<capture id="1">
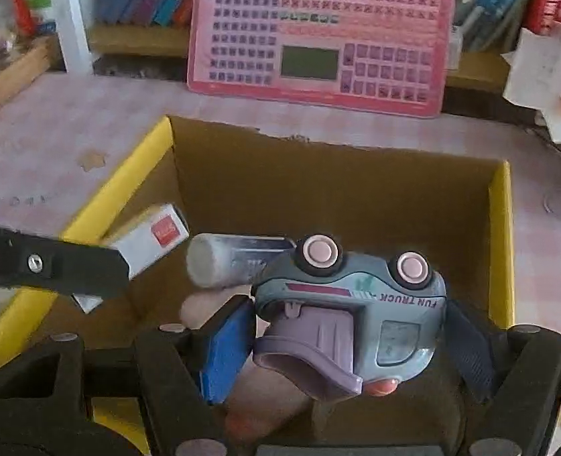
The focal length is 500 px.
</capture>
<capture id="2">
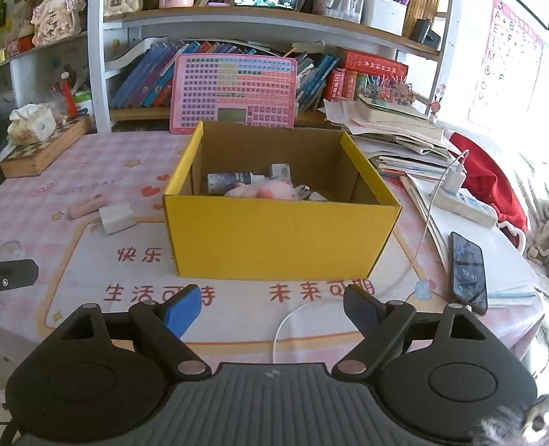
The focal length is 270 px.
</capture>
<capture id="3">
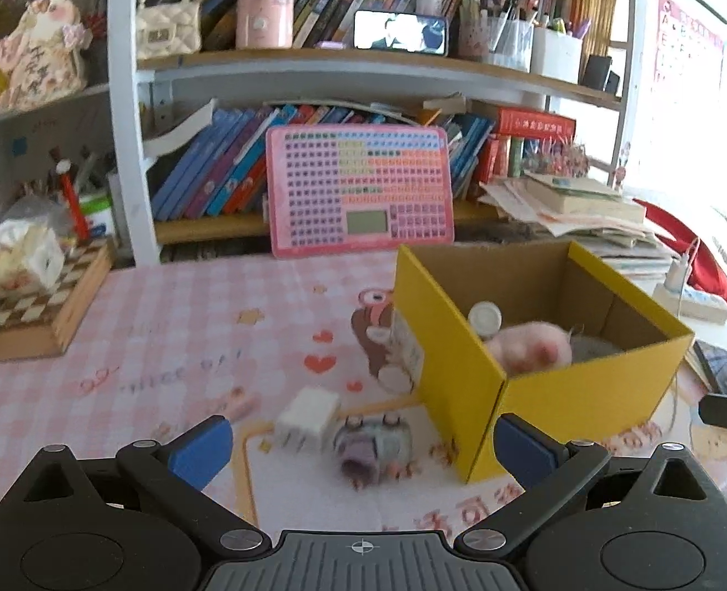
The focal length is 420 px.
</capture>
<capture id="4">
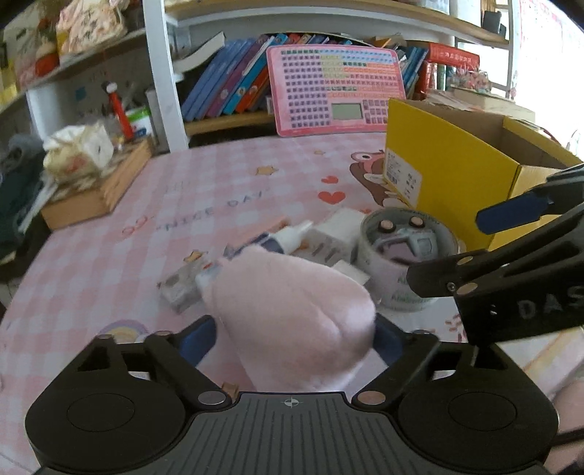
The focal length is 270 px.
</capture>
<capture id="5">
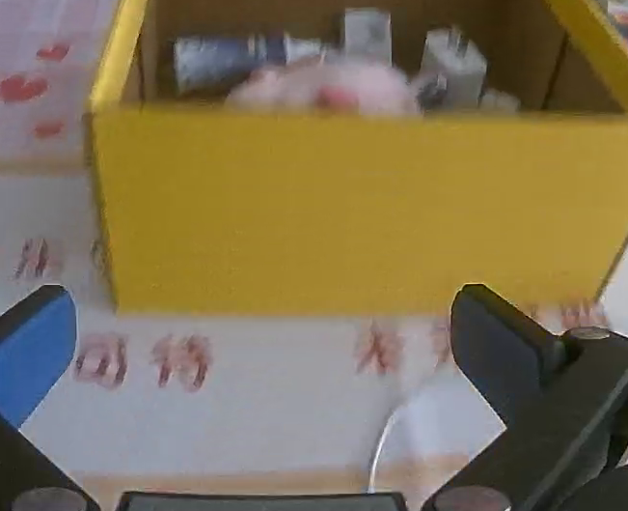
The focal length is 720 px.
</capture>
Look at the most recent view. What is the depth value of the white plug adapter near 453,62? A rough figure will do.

approx. 0.41 meters

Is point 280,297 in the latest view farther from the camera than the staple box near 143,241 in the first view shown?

yes

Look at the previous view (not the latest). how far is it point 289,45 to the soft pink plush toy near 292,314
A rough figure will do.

approx. 0.58 meters

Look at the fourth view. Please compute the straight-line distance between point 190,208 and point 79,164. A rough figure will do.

approx. 0.25 meters

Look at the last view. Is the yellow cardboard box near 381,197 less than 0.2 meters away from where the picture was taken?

no

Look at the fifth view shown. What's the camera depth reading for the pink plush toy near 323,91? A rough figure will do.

approx. 0.33 meters

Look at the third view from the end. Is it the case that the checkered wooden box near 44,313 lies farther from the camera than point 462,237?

no

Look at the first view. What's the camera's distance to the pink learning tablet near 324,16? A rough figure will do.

approx. 0.54 meters

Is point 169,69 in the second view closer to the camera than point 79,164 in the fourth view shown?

no

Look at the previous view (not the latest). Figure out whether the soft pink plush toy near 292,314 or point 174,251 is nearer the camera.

the soft pink plush toy near 292,314

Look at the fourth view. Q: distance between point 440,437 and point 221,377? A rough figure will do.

approx. 0.15 meters

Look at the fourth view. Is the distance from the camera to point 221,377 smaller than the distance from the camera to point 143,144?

yes

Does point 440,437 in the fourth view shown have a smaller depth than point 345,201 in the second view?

yes

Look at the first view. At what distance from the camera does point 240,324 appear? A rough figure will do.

approx. 0.12 meters

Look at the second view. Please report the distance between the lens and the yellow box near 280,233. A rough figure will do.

approx. 0.27 meters

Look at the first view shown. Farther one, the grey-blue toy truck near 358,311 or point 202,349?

the grey-blue toy truck near 358,311

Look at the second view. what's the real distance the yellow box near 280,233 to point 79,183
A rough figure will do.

approx. 0.43 meters

